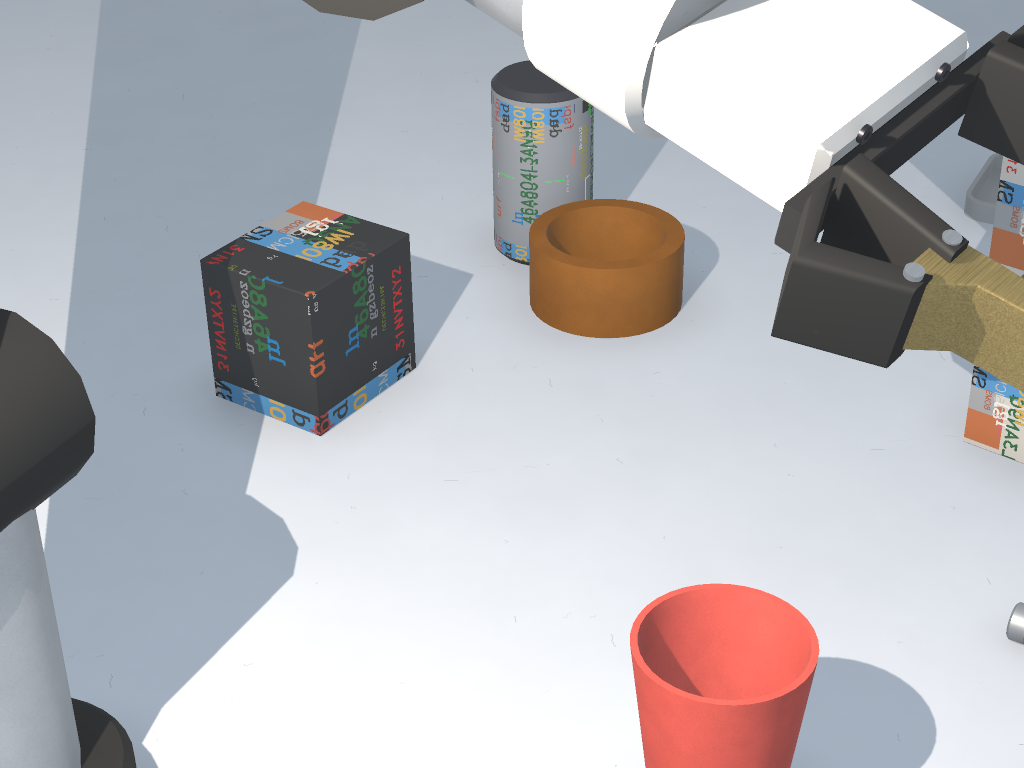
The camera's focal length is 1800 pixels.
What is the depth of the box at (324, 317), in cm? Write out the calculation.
True size: about 11.9 cm
Opposite edges: (207, 323), (412, 313)
Size in the image = sqrt((412 - 207)^2 + (323 - 313)^2) = 205 px
Depth = focal length * true size / size in the image = 1800 * 11.9 / 205 = 104.5 cm
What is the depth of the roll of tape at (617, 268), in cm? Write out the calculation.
True size: about 9.5 cm
Opposite edges: (529, 268), (683, 268)
Size in the image = 683 - 529 = 154 px
Depth = focal length * true size / size in the image = 1800 * 9.5 / 154 = 111.0 cm
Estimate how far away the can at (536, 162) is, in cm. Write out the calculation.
True size: about 6.4 cm
Opposite edges: (493, 162), (592, 162)
Size in the image = 592 - 493 = 99 px
Depth = focal length * true size / size in the image = 1800 * 6.4 / 99 = 116.4 cm
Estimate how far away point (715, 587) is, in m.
0.74
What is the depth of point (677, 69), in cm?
43.6
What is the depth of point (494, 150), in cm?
116.5
